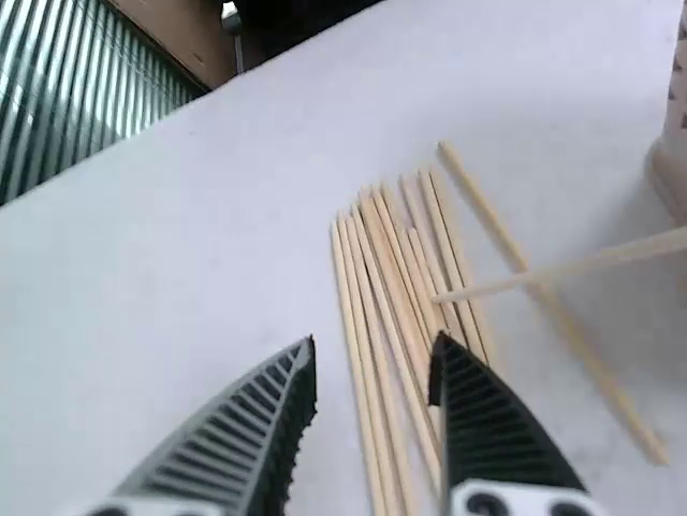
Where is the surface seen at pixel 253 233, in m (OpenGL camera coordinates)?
(-0.052, 0.013, -0.313)

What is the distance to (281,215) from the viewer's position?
0.309 metres

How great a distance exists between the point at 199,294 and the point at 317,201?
97mm

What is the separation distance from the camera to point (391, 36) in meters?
0.332

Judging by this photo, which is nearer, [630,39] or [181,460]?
[181,460]

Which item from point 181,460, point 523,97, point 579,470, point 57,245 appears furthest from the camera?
point 57,245

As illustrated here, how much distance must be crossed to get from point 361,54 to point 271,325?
194mm

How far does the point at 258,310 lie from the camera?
288 mm

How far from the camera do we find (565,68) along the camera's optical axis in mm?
272

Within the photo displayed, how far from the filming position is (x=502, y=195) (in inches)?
10.12

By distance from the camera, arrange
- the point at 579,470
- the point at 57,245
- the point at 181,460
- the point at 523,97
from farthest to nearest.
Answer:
the point at 57,245
the point at 523,97
the point at 579,470
the point at 181,460

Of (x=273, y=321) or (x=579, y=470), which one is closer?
(x=579, y=470)

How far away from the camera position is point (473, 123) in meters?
0.280

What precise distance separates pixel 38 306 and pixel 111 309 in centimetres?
7.6

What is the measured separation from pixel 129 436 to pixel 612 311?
0.879ft

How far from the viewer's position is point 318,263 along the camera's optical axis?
28.4 cm

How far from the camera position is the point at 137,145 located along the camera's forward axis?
39.9 cm

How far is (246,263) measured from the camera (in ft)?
1.004

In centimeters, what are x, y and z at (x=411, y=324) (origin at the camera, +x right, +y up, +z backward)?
(3.9, -3.5, -24.6)

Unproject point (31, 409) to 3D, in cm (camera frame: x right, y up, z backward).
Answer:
(-20.4, -10.4, -32.9)

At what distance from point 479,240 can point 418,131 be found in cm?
8.1

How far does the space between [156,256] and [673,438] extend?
0.310 m

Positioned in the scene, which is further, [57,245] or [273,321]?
[57,245]
